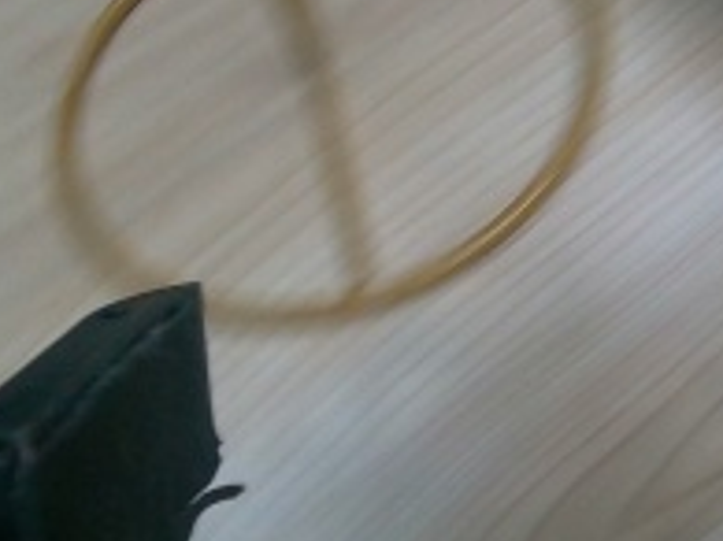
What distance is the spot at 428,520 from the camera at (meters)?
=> Seen from the camera, the spot at 428,520 lies at a depth of 0.172 m.
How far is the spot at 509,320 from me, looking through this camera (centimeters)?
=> The camera is separated from the spot at 509,320 by 18.8 cm.
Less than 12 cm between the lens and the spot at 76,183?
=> No.
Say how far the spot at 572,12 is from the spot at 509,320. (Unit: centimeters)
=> The segment joining the spot at 572,12 and the spot at 509,320 has a length of 9.8 cm.
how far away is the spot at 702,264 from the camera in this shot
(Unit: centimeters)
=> Looking through the camera, the spot at 702,264 is about 18.0 cm away.
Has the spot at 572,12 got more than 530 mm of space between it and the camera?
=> No.
